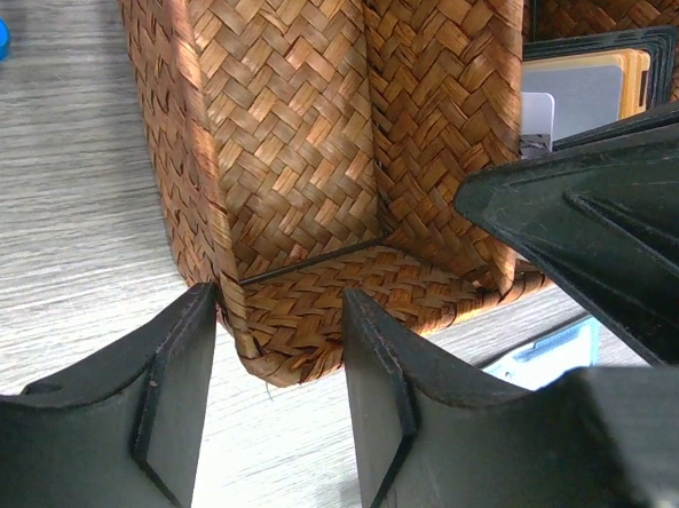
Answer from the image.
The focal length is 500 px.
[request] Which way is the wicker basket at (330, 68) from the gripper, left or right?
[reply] right
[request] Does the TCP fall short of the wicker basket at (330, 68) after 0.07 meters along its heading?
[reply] Yep
